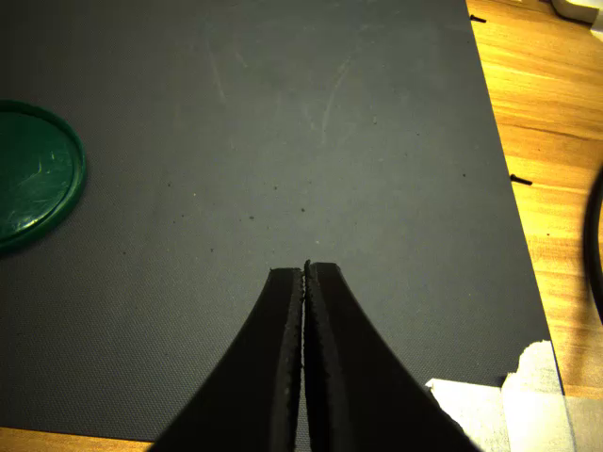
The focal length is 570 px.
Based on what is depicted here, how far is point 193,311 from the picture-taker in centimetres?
26.2

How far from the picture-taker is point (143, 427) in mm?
229

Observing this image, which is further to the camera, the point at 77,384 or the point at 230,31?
the point at 230,31

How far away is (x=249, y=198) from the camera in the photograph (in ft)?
0.987

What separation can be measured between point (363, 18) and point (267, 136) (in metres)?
0.121

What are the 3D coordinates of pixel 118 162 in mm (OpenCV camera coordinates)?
(-96, -33, 301)

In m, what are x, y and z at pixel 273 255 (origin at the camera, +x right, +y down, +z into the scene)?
(-0.014, 0.015, 0.283)

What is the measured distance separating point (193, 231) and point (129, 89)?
10.1 cm

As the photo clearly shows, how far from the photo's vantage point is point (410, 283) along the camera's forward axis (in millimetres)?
287

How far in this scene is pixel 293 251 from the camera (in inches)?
11.31

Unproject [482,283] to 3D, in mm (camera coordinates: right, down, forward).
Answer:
(93, 30, 295)

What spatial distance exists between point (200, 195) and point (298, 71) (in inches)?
4.24

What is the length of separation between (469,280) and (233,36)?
20.7 cm

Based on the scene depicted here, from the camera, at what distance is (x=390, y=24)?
0.384 m

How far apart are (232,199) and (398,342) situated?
0.364ft

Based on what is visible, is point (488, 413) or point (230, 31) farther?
point (230, 31)

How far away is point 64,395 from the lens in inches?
9.26

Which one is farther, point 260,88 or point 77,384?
point 260,88

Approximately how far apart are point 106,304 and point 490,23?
1.056 feet

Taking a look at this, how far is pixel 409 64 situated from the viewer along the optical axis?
36.9 cm

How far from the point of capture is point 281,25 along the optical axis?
1.207ft
